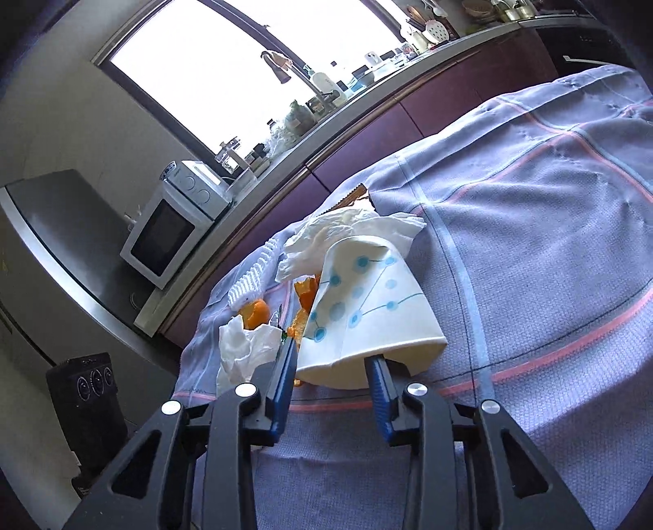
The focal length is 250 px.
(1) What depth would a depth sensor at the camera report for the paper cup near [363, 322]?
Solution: 11.7 cm
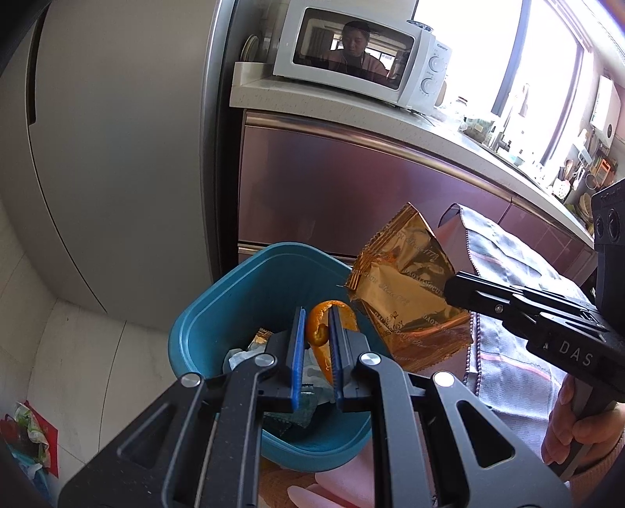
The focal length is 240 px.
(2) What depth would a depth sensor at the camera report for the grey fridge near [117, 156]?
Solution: 28.7 cm
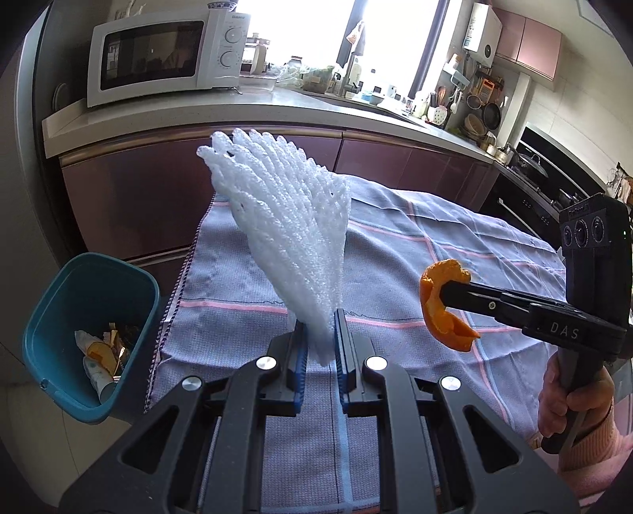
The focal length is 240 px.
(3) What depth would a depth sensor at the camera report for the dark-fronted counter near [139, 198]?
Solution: 41.9 cm
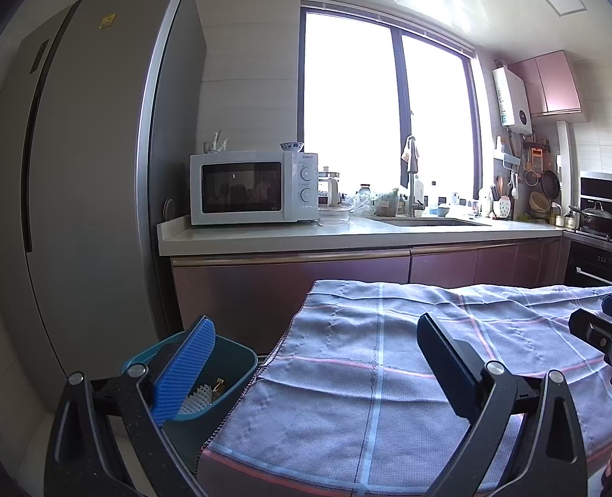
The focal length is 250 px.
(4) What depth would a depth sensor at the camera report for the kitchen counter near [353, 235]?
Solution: 69.6 cm
